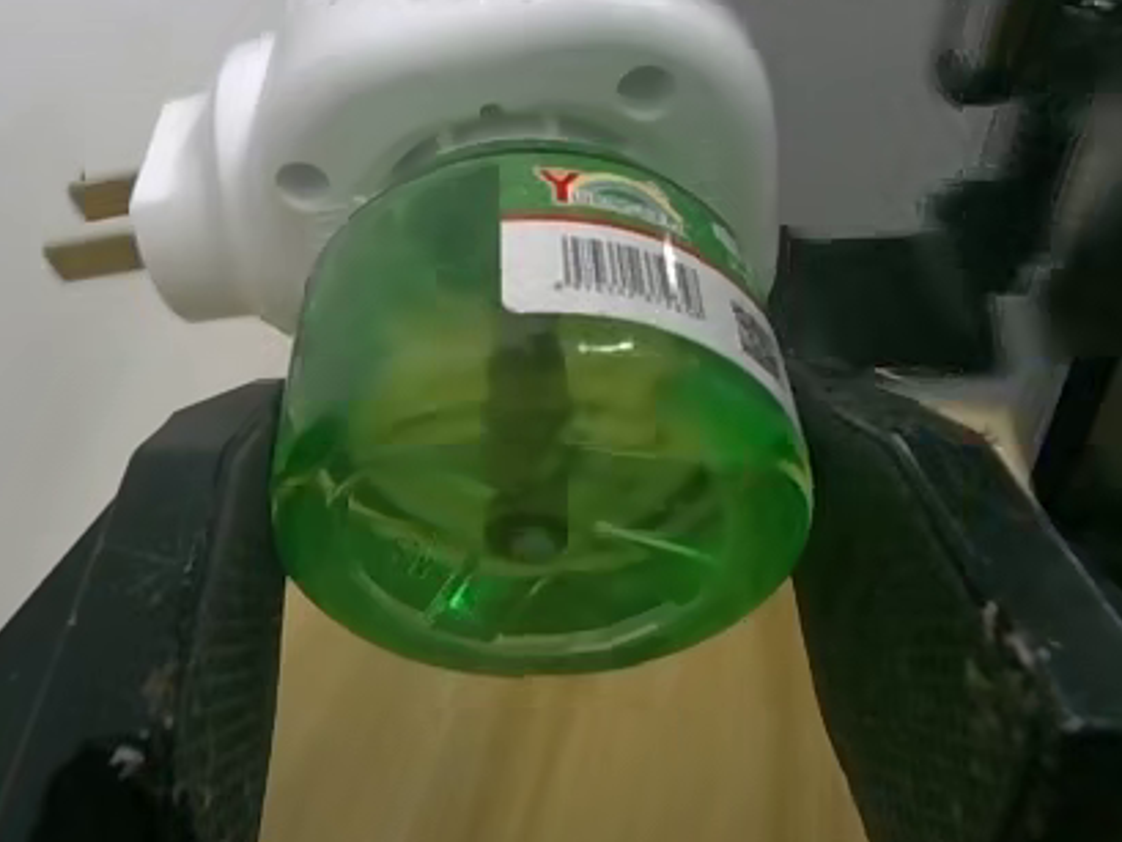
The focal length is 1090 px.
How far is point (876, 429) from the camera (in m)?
0.080
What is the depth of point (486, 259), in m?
0.080
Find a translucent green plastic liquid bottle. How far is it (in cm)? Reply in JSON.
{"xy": [541, 475], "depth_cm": 8.0}
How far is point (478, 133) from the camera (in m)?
0.098
